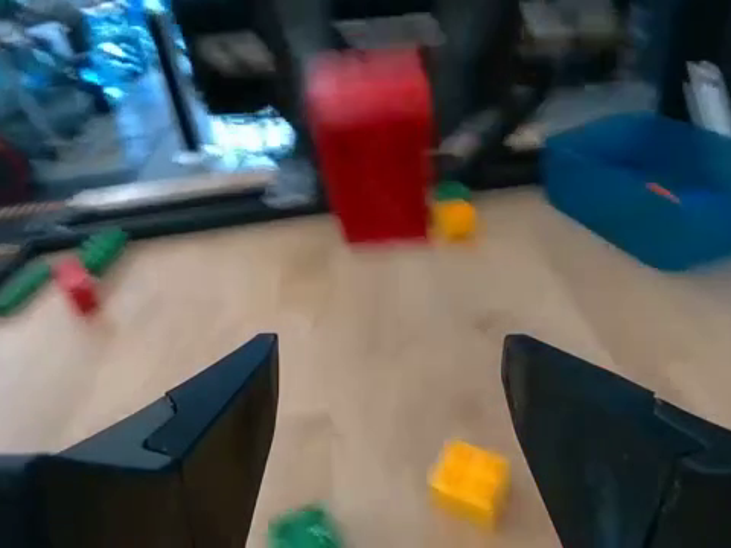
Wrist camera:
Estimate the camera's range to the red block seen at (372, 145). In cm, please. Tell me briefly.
Its depth is about 13.8 centimeters.
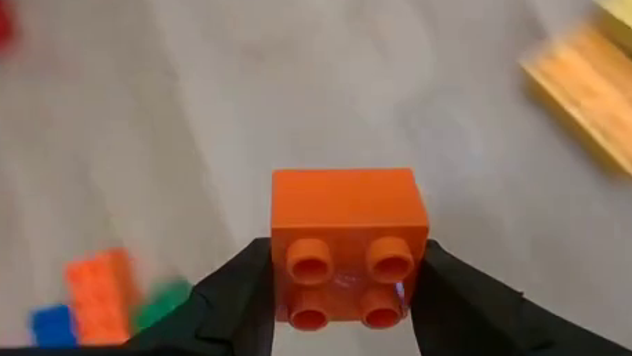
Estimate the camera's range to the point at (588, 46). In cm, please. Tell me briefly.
Its depth is about 18.5 centimeters.
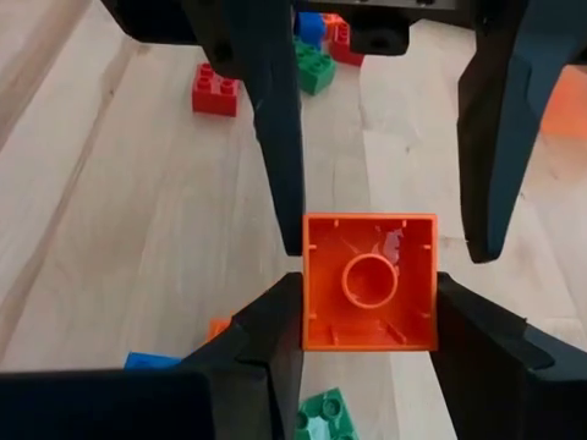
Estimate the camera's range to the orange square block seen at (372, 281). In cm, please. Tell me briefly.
Its depth is about 9.6 centimeters.
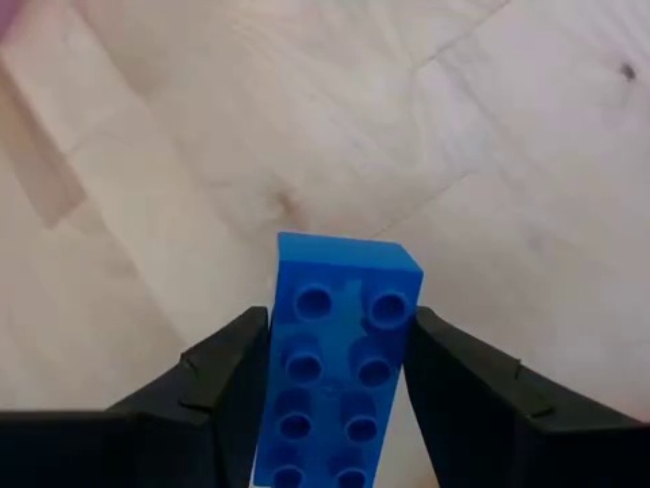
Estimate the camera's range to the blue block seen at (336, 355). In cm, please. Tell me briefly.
Its depth is about 10.0 centimeters.
